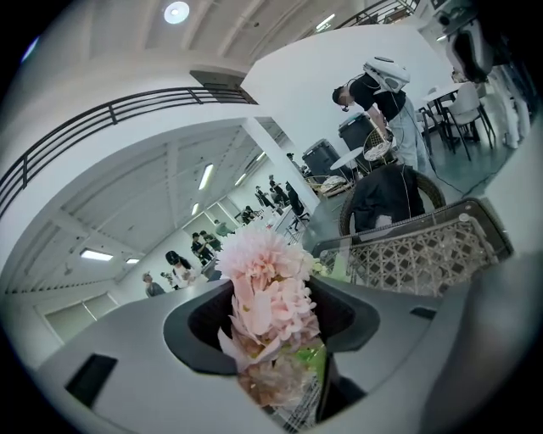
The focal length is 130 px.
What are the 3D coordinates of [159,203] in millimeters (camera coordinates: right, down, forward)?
(-2989, -304, 2743)

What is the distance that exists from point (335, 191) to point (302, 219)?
43.97 inches

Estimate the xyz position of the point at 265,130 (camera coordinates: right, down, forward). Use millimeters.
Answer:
(-157, -1736, 2348)

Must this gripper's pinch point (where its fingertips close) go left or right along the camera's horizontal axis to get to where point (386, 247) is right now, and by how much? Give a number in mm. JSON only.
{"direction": "right", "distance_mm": 334}

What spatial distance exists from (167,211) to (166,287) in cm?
295.2

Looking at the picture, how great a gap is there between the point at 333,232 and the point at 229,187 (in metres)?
4.220

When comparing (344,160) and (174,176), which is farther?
(174,176)

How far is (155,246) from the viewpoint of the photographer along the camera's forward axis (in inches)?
154.22

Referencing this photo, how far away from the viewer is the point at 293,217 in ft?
7.326

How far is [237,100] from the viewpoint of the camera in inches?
97.03

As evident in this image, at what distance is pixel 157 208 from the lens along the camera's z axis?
2.789 m

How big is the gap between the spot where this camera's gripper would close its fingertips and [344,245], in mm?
435

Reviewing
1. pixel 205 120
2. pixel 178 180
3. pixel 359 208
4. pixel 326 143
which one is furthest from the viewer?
pixel 178 180

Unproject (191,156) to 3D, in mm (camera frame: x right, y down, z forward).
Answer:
(-1758, -1276, 2351)

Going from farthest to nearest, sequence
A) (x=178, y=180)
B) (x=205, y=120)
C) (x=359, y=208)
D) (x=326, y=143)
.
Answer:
(x=178, y=180) → (x=326, y=143) → (x=205, y=120) → (x=359, y=208)

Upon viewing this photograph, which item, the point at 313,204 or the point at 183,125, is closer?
the point at 183,125

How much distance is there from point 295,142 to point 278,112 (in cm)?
86.1

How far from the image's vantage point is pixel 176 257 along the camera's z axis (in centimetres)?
151.9

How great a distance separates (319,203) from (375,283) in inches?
105.18

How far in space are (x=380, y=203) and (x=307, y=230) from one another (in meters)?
1.698

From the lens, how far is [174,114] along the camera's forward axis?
4.010 ft

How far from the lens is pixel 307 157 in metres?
2.320

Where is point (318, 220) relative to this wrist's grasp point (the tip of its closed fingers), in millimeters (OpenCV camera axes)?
(815, 46, 2118)

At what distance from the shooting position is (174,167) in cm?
197.6

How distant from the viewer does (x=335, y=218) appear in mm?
1870

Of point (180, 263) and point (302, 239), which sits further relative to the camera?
point (302, 239)

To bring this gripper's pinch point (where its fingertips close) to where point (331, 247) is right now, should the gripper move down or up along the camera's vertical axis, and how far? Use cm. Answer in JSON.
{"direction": "down", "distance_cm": 8.0}
